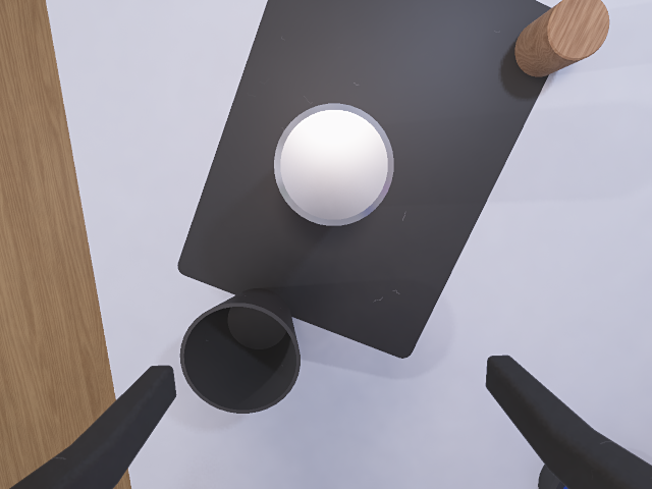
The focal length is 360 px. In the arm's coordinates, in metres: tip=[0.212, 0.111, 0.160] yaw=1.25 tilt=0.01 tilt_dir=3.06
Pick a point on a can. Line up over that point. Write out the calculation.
Can: at (333, 164)
Where the gripper would land: (326, 235)
Gap right in the image ≈ 0.005 m
Gap up in the image ≈ 0.058 m
Image right, in the arm's axes = (cos(yaw), sin(yaw)) = (cos(1.25), sin(1.25)) = (0.315, 0.949)
Image up, in the arm's axes = (-sin(yaw), cos(yaw)) = (-0.949, 0.315)
Move = gap right × image right + gap up × image up = 0.005 × (0.315, 0.949) + 0.058 × (-0.949, 0.315) = (-0.053, 0.023) m
Target = tip + move = (0.212, 0.111) + (-0.053, 0.023) = (0.159, 0.134) m
Distance to move = √((-0.053)² + 0.023²) = 0.058 m
Lined up already (within 0.02 m)? 0.058 ≥ 0.02, so no
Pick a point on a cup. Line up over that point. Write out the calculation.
Cup: at (242, 352)
Where the gripper would land: (326, 235)
Gap right in the image ≈ -0.080 m
Gap up in the image ≈ -0.106 m
Image right, in the arm's axes = (cos(yaw), sin(yaw)) = (cos(1.25), sin(1.25)) = (0.315, 0.949)
Image up, in the arm's axes = (-sin(yaw), cos(yaw)) = (-0.949, 0.315)
Move = gap right × image right + gap up × image up = -0.080 × (0.315, 0.949) + (-0.106) × (-0.949, 0.315) = (0.075, -0.109) m
Target = tip + move = (0.212, 0.111) + (0.075, -0.109) = (0.287, 0.002) m
Distance to move = √(0.075² + (-0.109)²) = 0.132 m
Lined up already (within 0.02 m)? 0.132 ≥ 0.02, so no
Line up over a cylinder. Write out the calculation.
Cylinder: at (562, 37)
Where the gripper would land: (326, 235)
Gap right in the image ≈ 0.169 m
Gap up in the image ≈ 0.144 m
Image right, in the arm's axes = (cos(yaw), sin(yaw)) = (cos(1.25), sin(1.25)) = (0.315, 0.949)
Image up, in the arm's axes = (-sin(yaw), cos(yaw)) = (-0.949, 0.315)
Move = gap right × image right + gap up × image up = 0.169 × (0.315, 0.949) + 0.144 × (-0.949, 0.315) = (-0.083, 0.206) m
Target = tip + move = (0.212, 0.111) + (-0.083, 0.206) = (0.129, 0.317) m
Distance to move = √((-0.083)² + 0.206²) = 0.222 m
Lined up already (within 0.02 m)? 0.222 ≥ 0.02, so no
